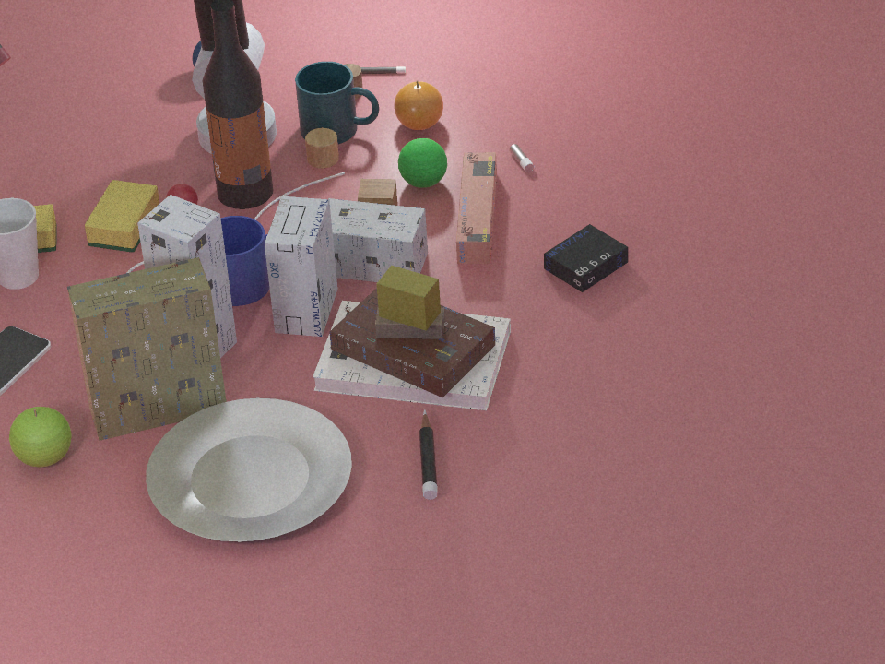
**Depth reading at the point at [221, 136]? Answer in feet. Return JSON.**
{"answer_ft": 10.9}

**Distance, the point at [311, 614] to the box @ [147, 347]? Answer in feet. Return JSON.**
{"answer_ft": 1.3}

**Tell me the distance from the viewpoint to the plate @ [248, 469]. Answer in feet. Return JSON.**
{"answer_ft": 9.8}

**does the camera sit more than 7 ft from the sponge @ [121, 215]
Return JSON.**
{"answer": true}

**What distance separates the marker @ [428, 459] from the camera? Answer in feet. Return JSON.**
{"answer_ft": 9.8}

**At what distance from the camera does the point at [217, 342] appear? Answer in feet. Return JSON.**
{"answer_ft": 9.9}

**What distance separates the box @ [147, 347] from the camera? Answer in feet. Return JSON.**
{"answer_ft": 9.8}

